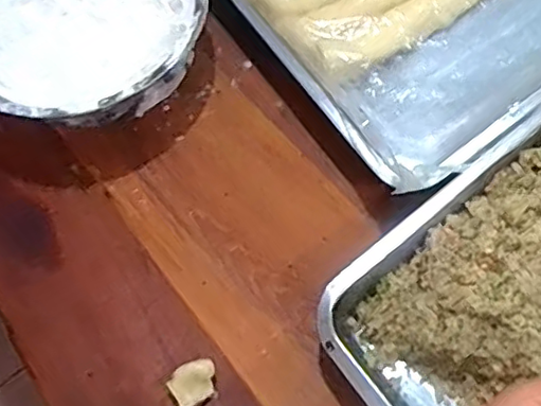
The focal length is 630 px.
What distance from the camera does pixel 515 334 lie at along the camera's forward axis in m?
0.431

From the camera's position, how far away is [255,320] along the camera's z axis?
53.4 centimetres

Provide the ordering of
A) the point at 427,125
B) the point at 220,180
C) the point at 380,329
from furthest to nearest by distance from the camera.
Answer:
the point at 220,180 → the point at 427,125 → the point at 380,329

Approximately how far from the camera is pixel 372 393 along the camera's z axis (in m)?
0.441

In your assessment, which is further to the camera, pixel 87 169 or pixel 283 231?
pixel 87 169

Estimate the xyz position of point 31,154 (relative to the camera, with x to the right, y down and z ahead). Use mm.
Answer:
(-226, -51, 653)

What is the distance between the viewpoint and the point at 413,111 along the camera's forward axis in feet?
1.801

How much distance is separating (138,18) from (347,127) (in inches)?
9.81

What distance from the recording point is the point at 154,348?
0.534m

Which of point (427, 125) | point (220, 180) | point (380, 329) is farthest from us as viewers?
point (220, 180)

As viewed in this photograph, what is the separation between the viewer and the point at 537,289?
418 mm

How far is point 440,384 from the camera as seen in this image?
47.6cm

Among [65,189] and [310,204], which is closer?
[310,204]

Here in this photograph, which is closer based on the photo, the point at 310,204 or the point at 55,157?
the point at 310,204

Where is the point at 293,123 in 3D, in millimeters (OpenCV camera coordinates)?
(23, -77, 603)

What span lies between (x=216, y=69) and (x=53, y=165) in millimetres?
177

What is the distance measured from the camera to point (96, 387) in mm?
532

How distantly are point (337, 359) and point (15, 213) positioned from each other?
33.7cm

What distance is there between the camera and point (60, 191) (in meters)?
0.621

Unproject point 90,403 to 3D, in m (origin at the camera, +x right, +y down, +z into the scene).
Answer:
(-0.131, 0.148, 0.528)

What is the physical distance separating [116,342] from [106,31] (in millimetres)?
296

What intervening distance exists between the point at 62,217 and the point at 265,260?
0.190m
